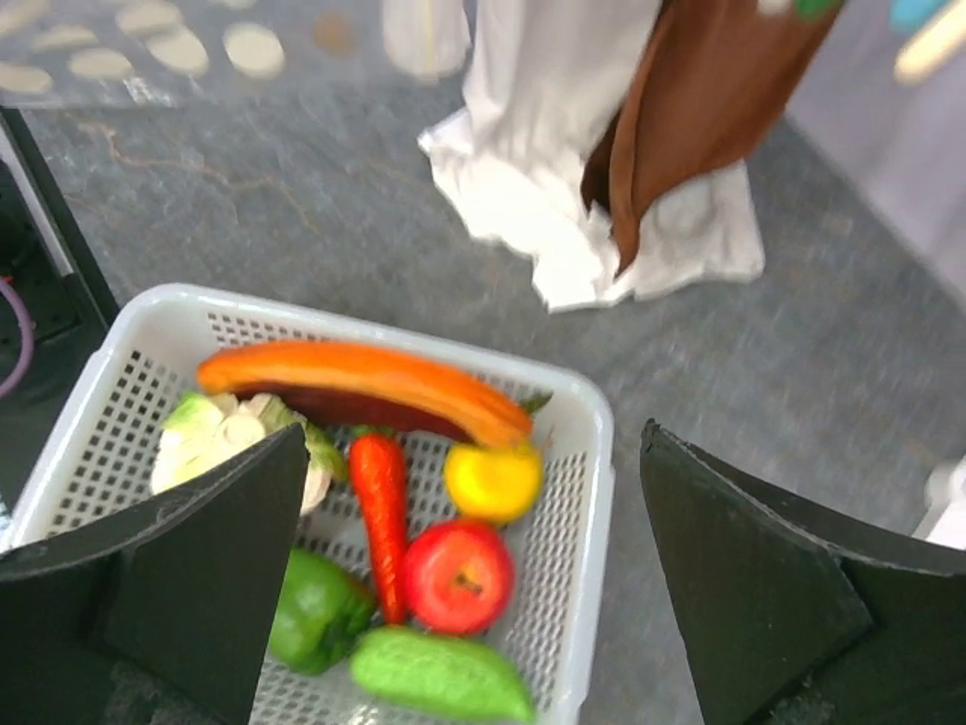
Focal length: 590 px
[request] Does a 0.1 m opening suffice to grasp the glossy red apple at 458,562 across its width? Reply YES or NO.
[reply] YES
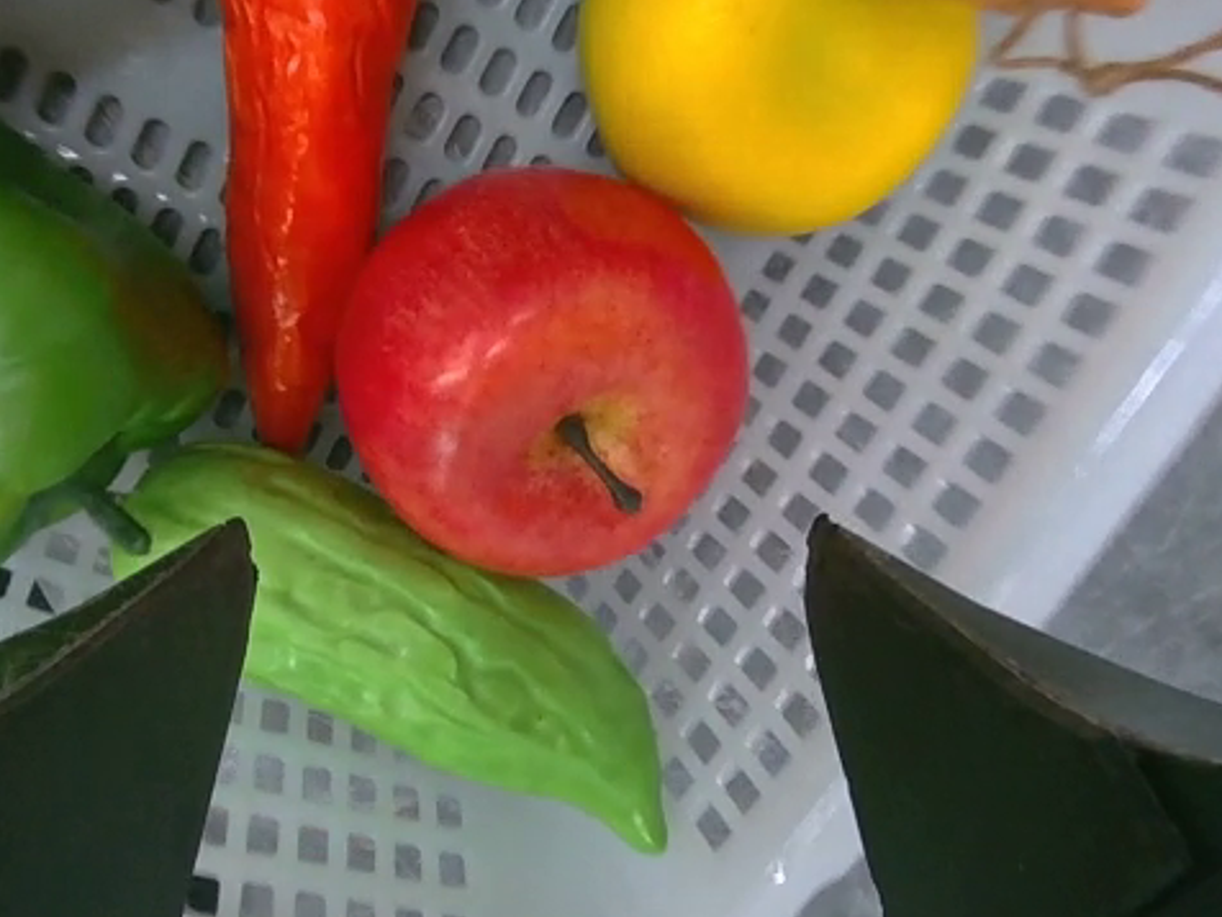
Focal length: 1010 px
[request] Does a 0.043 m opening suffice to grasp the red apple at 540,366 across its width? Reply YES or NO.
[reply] NO
